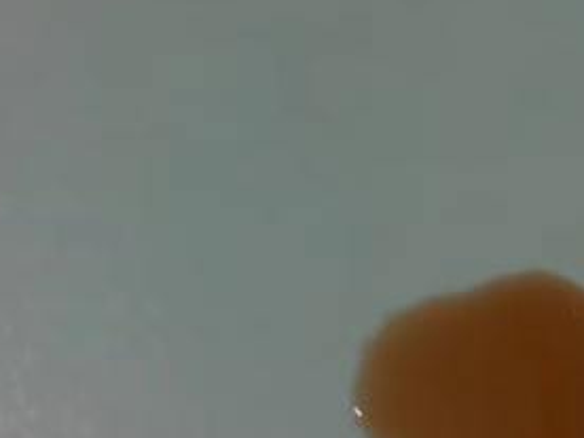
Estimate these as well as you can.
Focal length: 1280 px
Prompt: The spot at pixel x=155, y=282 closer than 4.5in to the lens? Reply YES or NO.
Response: NO

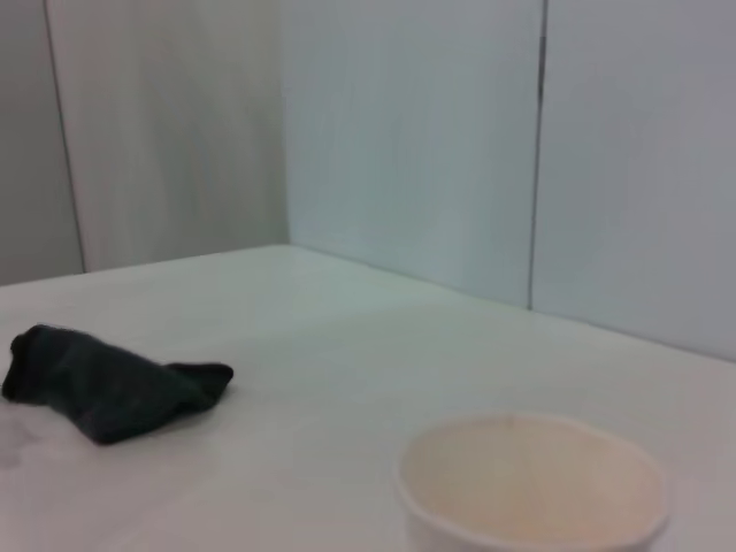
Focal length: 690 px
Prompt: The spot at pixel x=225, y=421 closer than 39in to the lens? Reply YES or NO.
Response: YES

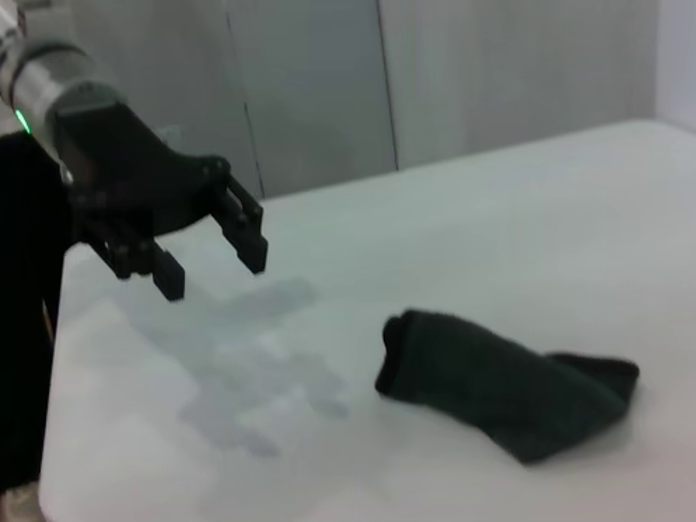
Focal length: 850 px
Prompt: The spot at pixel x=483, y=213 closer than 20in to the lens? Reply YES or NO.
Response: NO

